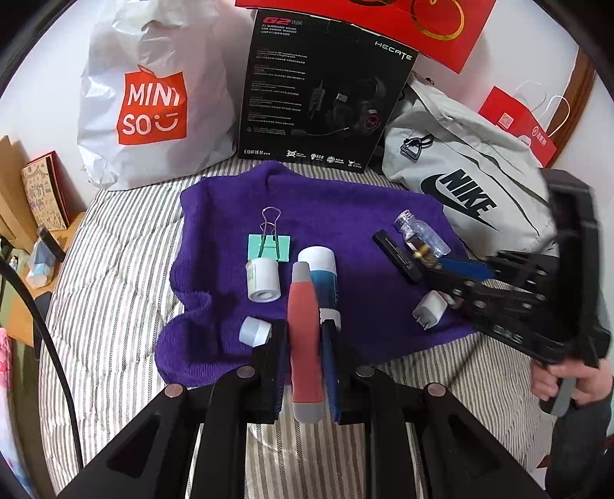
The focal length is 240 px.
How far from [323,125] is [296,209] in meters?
0.137

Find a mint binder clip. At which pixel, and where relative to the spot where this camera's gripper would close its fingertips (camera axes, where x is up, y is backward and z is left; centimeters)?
[269,246], offset (5.4, -9.8, 3.4)

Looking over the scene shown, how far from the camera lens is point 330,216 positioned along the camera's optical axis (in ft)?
0.946

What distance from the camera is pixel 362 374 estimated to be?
0.075 metres

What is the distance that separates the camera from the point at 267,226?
0.260 meters

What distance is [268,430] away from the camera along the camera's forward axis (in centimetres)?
15.6

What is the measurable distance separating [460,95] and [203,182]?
1.620 feet

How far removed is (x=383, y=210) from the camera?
308 mm

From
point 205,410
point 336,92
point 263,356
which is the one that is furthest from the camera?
point 336,92

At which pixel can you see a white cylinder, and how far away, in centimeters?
(264,280), 19.5 centimeters

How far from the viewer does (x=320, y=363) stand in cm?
11.0

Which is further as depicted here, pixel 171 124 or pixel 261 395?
pixel 171 124

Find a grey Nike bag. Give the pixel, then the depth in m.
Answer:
(461, 180), 0.280 m

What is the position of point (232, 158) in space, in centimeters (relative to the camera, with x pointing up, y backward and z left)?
(16.7, -32.6, 11.0)

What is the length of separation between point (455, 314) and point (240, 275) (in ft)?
0.849

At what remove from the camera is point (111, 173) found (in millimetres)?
217

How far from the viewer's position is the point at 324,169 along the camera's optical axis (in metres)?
0.355

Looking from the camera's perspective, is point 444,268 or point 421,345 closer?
point 444,268

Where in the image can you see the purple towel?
(345,215)

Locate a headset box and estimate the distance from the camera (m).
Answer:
(322, 96), 0.251 m

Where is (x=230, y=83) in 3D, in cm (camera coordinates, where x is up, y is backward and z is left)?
(23.4, -22.4, 9.4)

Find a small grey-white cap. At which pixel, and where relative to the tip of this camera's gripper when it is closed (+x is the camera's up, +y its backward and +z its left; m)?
(255, 330), offset (-0.015, -0.044, 0.037)

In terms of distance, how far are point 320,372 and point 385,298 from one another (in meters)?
0.156
